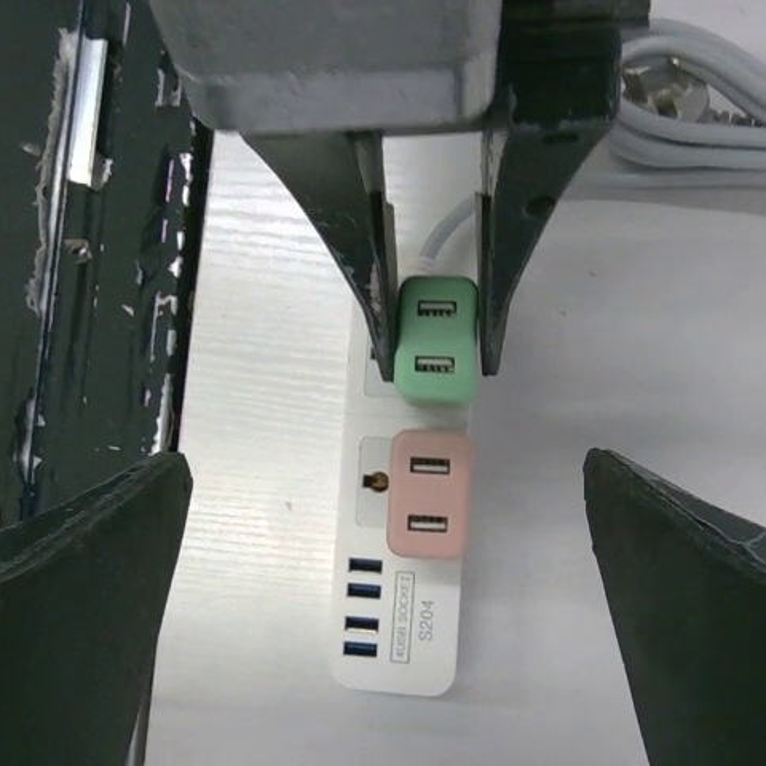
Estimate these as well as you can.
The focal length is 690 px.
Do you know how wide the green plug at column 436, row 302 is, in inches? Best guess: 1 in.
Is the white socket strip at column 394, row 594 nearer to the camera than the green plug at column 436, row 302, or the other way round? The green plug is nearer the lens.
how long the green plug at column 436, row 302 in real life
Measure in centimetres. That's around 4 cm.
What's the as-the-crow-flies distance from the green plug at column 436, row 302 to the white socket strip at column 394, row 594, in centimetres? Just about 11 cm.
